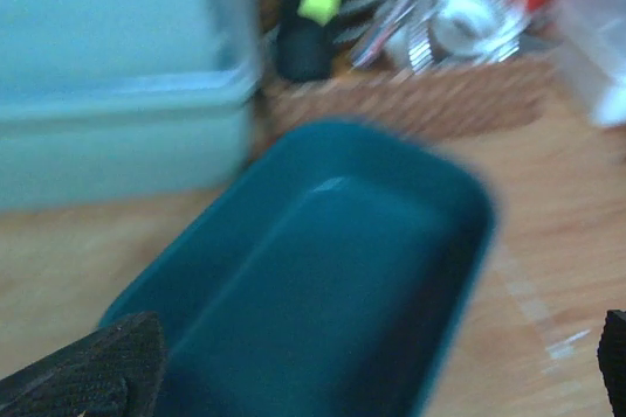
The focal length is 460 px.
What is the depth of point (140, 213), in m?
0.350
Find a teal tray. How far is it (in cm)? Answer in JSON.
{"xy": [308, 299], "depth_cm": 31.1}
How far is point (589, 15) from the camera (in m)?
0.465
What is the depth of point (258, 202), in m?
0.321
